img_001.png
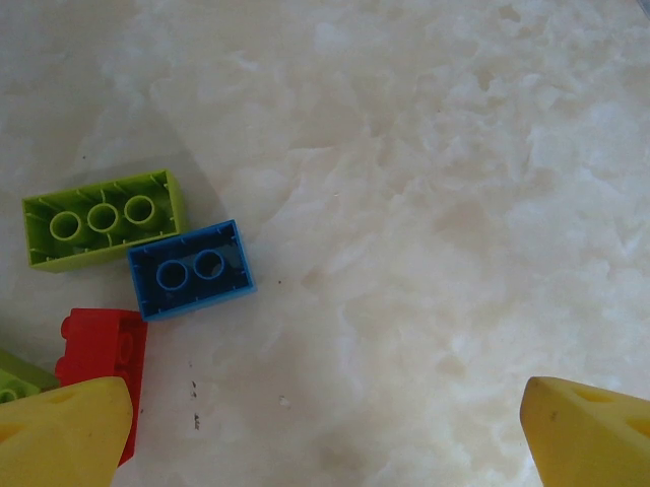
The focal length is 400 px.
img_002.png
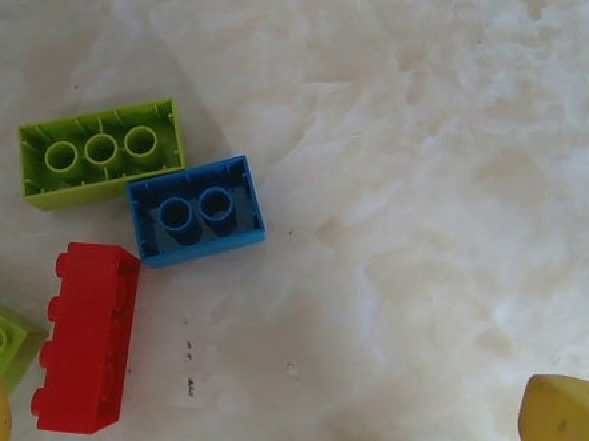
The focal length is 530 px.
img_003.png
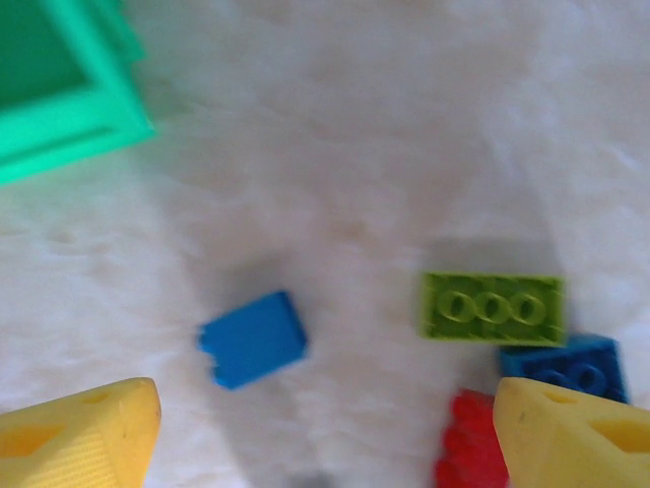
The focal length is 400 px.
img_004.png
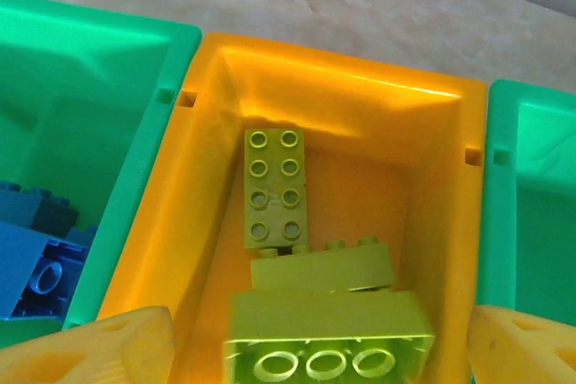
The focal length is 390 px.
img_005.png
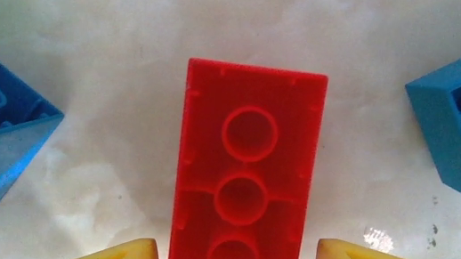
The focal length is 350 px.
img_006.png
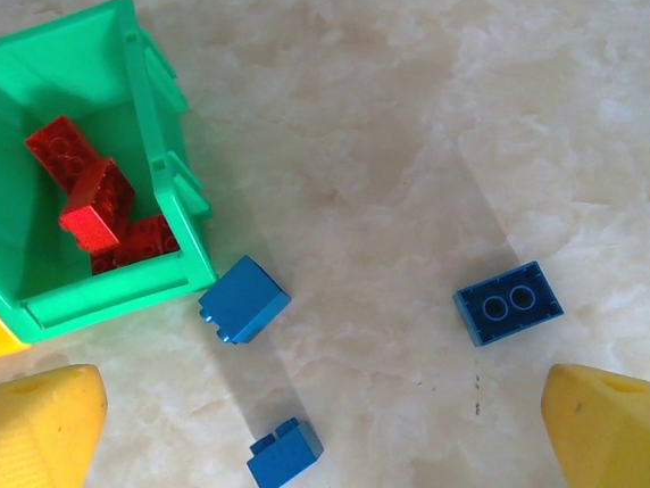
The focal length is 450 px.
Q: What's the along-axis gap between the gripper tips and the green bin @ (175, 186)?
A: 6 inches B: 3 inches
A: A
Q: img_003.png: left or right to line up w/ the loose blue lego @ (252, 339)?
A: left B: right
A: A
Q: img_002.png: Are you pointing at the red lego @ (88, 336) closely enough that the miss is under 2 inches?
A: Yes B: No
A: B
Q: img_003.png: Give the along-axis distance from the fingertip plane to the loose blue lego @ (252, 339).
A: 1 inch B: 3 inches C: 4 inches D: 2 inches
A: B
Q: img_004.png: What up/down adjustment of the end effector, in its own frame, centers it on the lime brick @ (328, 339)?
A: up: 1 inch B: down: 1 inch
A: B
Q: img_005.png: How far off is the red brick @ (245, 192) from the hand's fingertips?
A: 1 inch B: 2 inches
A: A
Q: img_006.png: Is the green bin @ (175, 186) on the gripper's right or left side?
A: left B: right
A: A
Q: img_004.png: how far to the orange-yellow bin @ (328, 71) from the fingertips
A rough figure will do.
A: 4 inches.
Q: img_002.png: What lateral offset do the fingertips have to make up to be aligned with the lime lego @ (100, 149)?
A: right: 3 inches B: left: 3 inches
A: B
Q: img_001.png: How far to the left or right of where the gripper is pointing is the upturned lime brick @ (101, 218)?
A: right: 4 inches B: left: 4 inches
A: B
